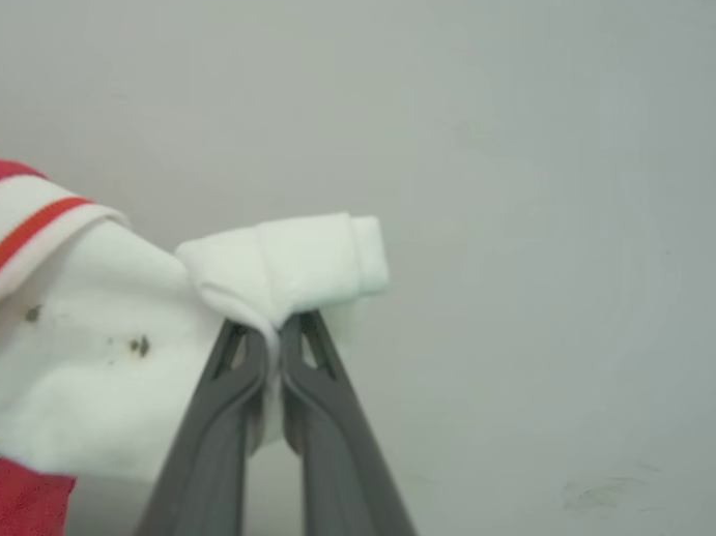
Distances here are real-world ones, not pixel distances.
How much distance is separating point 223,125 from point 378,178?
13.5 cm

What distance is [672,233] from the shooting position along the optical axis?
484mm

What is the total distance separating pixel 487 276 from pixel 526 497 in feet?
0.966

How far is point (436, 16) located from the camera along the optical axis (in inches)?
14.32

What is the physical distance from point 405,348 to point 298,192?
7.32 inches

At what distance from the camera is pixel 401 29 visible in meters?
0.378

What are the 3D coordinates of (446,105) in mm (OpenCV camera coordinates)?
(66, -125, 406)

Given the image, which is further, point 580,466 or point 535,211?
point 580,466

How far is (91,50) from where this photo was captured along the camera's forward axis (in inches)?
14.21

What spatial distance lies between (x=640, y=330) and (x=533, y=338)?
0.101 metres

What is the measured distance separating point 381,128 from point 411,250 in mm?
111

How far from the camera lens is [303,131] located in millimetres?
408

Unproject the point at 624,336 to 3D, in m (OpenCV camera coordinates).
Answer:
(0.249, 0.065, 0.526)

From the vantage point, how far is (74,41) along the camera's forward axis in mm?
357

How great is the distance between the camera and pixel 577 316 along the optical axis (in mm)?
509

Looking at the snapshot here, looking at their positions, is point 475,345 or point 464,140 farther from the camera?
point 475,345

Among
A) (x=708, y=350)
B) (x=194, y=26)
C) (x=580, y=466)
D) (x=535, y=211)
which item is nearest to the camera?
(x=194, y=26)

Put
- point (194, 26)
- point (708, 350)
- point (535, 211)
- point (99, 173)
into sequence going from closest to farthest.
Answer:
point (194, 26) → point (99, 173) → point (535, 211) → point (708, 350)

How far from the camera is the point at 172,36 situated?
365 mm

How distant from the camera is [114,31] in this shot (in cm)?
35.8

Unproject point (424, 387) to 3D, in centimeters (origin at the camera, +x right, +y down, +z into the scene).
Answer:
(6.5, 12.0, 52.6)

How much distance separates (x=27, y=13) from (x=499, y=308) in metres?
0.468

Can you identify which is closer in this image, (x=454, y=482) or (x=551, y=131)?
(x=551, y=131)
